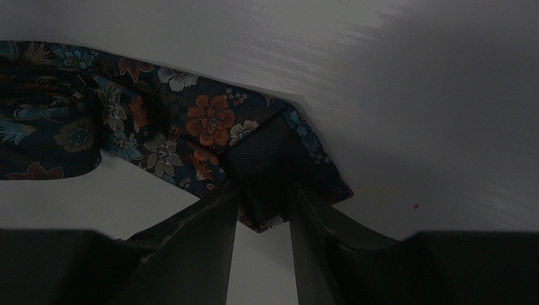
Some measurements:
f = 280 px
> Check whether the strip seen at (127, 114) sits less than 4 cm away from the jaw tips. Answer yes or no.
No.
